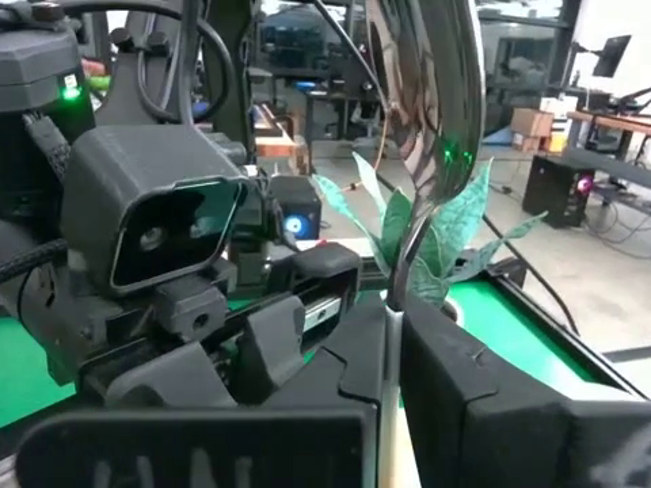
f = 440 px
Distance of point (456, 407) from the lens? (in inches)
2.3 in
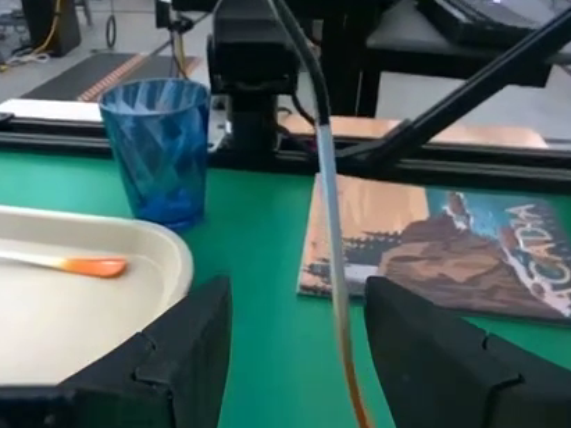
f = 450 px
Distance of point (2, 396) from the lens? (in inches)
1.3 in
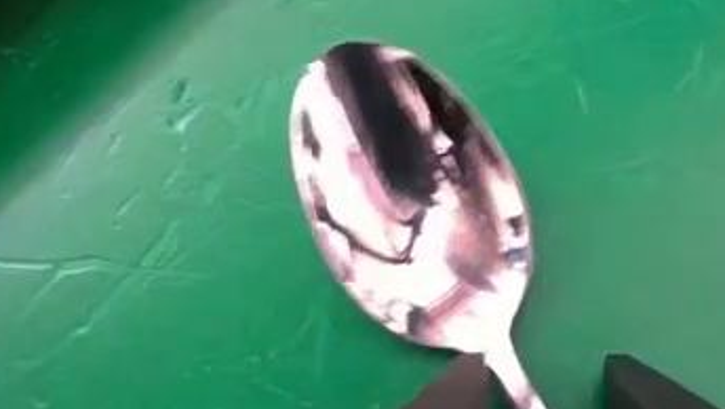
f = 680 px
Distance of point (479, 197) from the lens? (in inches)
4.3 in
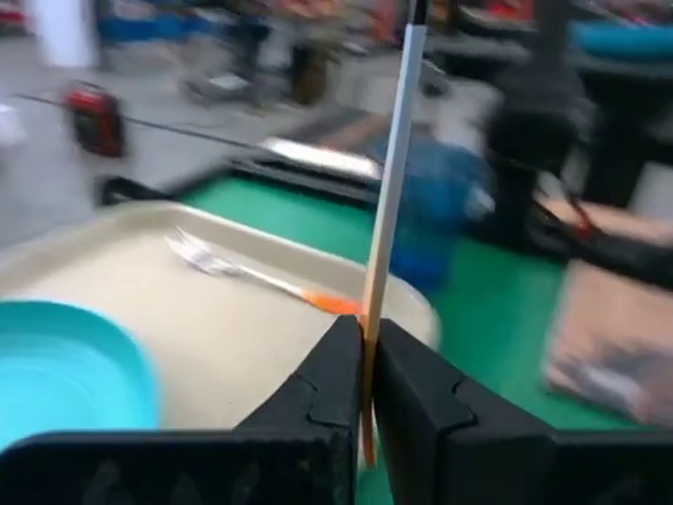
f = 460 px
Distance of point (164, 157) from the lens? (in inches)
127.0 in
